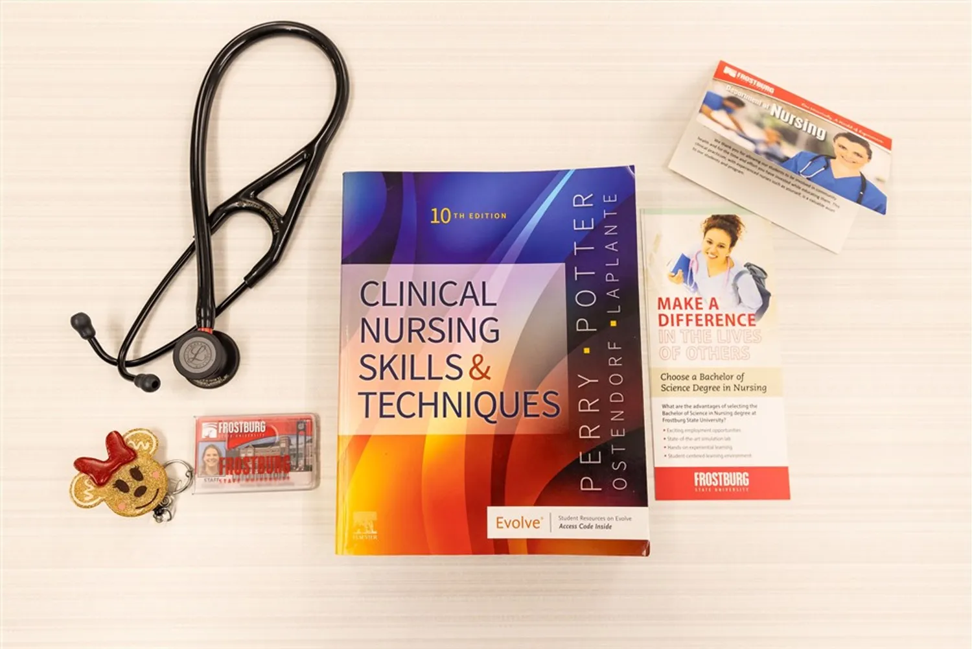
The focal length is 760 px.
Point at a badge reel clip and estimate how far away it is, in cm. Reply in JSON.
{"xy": [129, 478], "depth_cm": 54.7}
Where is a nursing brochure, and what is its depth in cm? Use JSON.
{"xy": [715, 358], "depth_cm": 57.5}
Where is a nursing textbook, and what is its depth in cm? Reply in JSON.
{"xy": [491, 365], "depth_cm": 55.9}
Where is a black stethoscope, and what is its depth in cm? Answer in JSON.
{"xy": [202, 340], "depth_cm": 54.7}
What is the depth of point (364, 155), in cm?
60.4
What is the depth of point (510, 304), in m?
0.565
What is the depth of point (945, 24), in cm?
62.2
